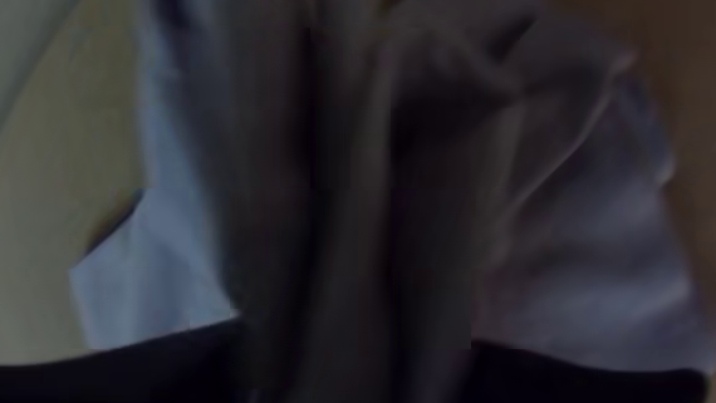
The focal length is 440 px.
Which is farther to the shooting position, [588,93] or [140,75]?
[140,75]

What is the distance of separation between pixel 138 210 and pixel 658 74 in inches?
10.31

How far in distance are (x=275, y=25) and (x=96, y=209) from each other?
0.181 meters

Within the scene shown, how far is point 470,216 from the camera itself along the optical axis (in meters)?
0.138

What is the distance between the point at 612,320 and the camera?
5.45 inches

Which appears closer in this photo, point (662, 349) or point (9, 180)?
point (662, 349)

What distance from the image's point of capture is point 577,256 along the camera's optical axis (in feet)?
0.452

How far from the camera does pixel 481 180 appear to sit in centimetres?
13.8

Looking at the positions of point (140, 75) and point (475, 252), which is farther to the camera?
point (140, 75)

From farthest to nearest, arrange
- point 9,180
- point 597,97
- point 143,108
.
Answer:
point 9,180 → point 143,108 → point 597,97

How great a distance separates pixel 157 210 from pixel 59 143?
0.148m

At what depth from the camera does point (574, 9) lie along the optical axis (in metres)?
0.144

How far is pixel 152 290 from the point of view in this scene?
215 millimetres

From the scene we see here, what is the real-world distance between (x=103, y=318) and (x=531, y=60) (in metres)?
0.284

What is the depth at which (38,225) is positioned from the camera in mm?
283

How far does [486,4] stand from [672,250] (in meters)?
0.116

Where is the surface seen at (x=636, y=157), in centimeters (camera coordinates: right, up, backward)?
(10.4, 1.7, -13.7)

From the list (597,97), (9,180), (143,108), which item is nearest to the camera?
(597,97)

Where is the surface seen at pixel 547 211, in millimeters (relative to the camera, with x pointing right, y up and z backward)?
(64, -3, -137)

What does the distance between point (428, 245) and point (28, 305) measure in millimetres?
367

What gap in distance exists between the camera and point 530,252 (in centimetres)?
14.0

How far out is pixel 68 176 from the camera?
26.2cm

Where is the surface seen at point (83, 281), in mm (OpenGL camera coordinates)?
(-190, -56, -255)
